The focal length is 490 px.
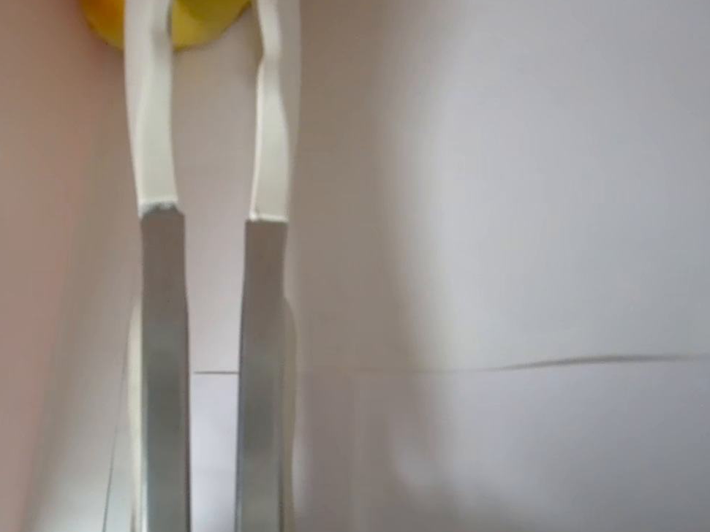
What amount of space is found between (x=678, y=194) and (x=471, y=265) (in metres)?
0.030

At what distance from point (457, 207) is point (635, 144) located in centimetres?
2.7

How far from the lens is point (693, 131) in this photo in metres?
0.096

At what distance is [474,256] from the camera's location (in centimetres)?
10.3

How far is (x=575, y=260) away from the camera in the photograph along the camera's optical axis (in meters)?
0.098

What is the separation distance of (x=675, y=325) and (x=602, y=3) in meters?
0.052

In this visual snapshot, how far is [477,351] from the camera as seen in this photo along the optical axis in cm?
10.0

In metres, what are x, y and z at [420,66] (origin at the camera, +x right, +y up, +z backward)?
(0.011, 0.037, -0.111)

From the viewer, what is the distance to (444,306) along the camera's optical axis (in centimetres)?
10.2

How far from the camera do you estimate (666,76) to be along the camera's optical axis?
98mm

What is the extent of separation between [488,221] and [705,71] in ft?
0.113

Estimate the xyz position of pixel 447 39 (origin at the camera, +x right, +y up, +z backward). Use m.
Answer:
(0.016, 0.041, -0.110)

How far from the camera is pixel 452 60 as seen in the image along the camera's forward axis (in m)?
0.110

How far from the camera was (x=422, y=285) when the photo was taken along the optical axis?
0.342ft

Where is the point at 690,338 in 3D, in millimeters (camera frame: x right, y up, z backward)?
(48, -11, -91)

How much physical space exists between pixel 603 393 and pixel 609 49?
54 millimetres

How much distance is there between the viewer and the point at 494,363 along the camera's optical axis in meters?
0.099
